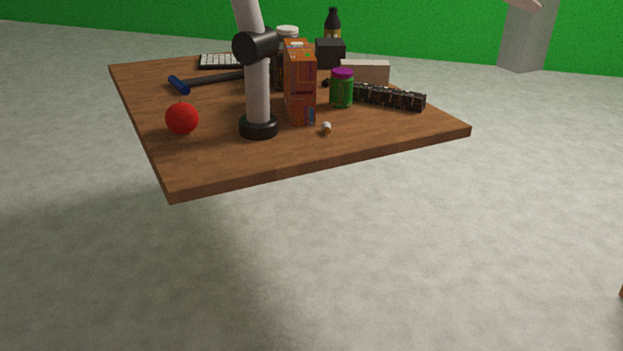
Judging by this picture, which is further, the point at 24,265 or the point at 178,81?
the point at 24,265

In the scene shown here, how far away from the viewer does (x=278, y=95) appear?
1.322 m

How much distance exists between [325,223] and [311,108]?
32.03 inches

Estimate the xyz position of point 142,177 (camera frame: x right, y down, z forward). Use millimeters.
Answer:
(-746, 8, 2138)

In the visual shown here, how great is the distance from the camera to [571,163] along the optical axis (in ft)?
7.686

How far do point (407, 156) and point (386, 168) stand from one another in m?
0.179

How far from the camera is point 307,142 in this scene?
1070 mm

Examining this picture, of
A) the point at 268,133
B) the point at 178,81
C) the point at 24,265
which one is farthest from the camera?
the point at 24,265

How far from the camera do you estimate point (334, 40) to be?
1552mm

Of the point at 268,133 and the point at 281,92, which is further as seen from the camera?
the point at 281,92

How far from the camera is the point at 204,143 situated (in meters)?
1.053

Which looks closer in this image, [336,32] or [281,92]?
[281,92]

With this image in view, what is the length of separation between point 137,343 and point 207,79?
0.761m

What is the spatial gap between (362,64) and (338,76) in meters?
0.201

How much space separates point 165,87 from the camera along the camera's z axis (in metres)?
1.360

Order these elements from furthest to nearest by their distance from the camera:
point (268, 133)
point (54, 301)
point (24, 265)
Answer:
point (24, 265) → point (54, 301) → point (268, 133)

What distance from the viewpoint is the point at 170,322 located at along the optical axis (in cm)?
140.9

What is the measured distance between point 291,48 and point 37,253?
3.881 ft

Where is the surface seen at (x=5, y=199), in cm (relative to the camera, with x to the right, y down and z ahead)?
(-124.1, 9.7, 195.8)

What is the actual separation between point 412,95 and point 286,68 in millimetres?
329

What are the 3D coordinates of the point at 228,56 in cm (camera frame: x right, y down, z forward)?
(-27.3, -39.1, 158.5)

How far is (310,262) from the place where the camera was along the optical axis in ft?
5.434

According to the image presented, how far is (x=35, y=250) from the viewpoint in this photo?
1683 millimetres
